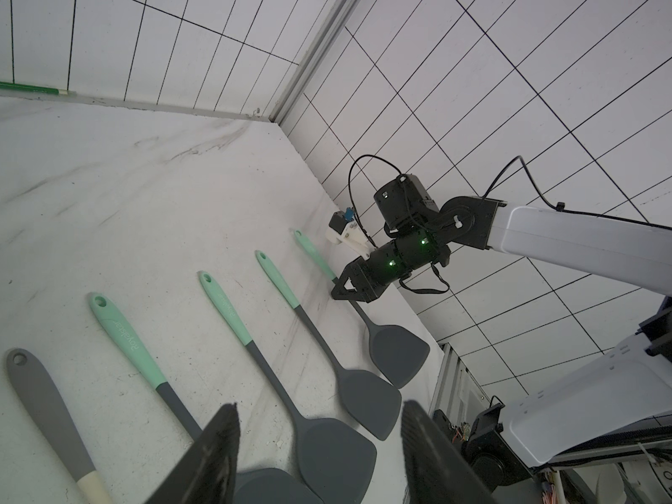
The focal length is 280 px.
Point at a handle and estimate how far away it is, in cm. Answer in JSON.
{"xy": [111, 317], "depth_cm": 28.1}
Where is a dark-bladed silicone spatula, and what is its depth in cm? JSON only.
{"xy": [334, 452], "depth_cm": 35.2}
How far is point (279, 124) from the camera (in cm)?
76.3
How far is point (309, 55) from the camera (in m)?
0.656
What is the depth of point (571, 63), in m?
0.457
